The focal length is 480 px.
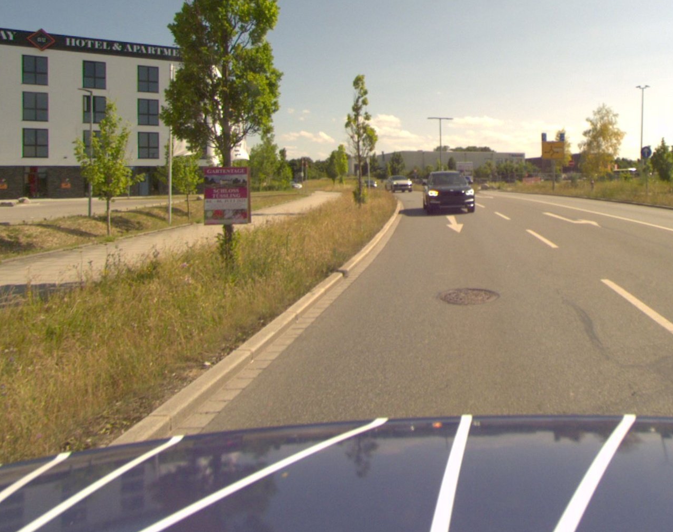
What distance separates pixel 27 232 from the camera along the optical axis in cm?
2200

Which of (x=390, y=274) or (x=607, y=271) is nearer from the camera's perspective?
(x=607, y=271)

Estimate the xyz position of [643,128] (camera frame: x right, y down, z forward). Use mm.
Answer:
(30001, -12861, 40191)

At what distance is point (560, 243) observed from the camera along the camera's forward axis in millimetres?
10067

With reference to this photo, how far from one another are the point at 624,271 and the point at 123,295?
7.24 metres

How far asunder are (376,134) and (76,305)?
48.6ft

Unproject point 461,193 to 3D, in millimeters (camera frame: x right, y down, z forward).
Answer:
(4697, -2585, 17288)

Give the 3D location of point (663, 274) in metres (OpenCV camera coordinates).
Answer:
(5.00, 0.24, 6.54)

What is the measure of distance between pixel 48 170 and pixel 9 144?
3.36 metres

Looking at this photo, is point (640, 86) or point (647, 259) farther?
point (640, 86)

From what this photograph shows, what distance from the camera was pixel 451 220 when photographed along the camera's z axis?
16.3 metres

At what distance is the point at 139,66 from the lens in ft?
163

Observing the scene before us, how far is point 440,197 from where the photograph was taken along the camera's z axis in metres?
17.5

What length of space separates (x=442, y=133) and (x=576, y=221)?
1285 inches

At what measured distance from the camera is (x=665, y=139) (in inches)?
1434

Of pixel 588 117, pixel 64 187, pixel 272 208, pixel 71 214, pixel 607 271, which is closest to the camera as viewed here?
pixel 607 271

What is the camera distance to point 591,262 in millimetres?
7831

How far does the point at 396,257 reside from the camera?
1007 cm

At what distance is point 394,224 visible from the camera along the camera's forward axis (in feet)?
53.0

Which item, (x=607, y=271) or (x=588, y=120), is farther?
(x=588, y=120)

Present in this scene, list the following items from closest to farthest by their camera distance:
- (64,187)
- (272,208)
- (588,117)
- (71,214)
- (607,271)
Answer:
(607,271), (272,208), (71,214), (588,117), (64,187)

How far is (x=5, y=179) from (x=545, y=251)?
5094cm

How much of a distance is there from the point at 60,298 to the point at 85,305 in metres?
1.08
